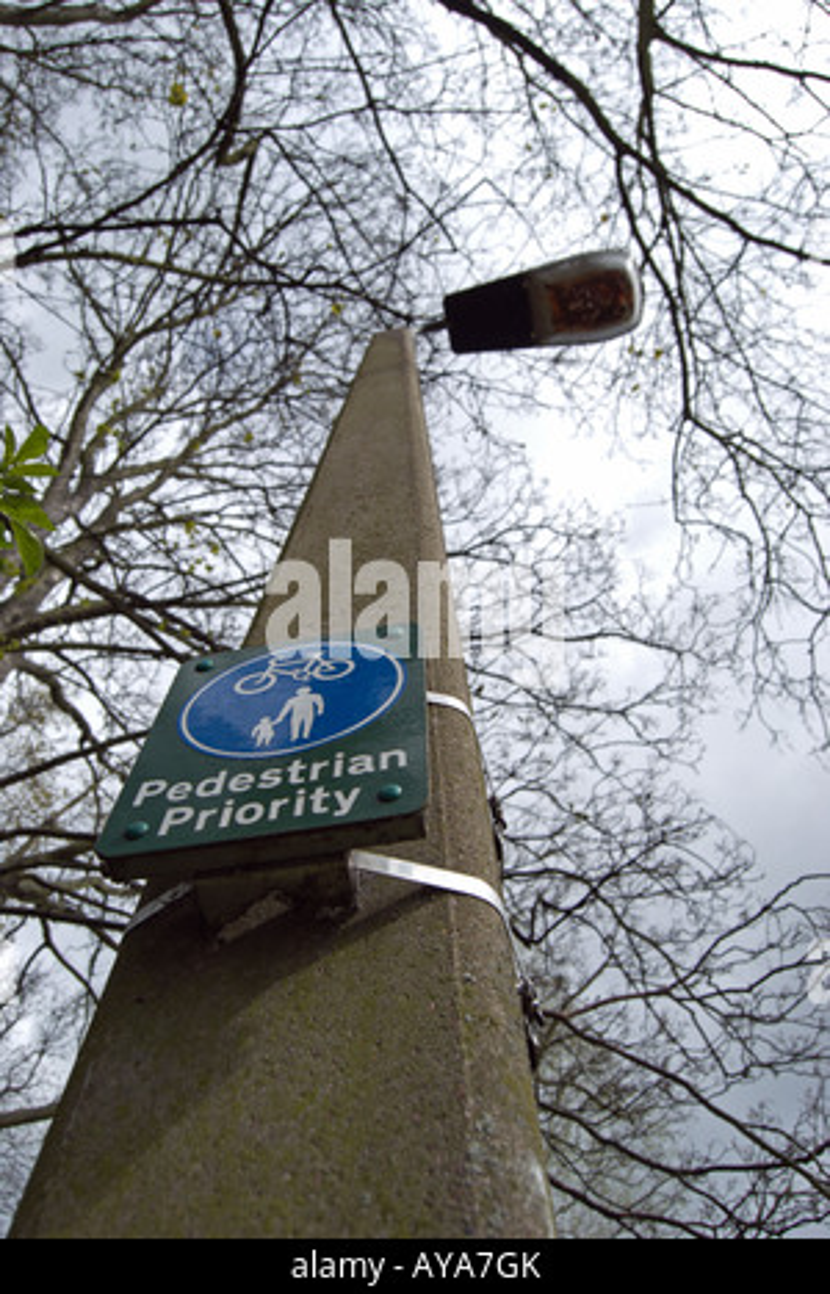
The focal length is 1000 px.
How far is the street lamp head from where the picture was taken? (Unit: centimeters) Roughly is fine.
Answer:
From where the picture was taken, the street lamp head is about 261 centimetres away.
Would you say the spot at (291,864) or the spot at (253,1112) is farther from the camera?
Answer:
Seen from the camera, of the spot at (291,864) and the spot at (253,1112) the further one is the spot at (291,864).
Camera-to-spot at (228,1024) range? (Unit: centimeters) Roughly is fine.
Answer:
The range from the camera to the spot at (228,1024) is 106 centimetres.
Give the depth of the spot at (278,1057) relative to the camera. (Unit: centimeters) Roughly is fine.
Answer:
Relative to the camera, the spot at (278,1057) sits at a depth of 102 centimetres.
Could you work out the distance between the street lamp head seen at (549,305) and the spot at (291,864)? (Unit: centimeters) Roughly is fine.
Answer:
The 3D distance between the street lamp head seen at (549,305) and the spot at (291,864) comes to 192 centimetres.
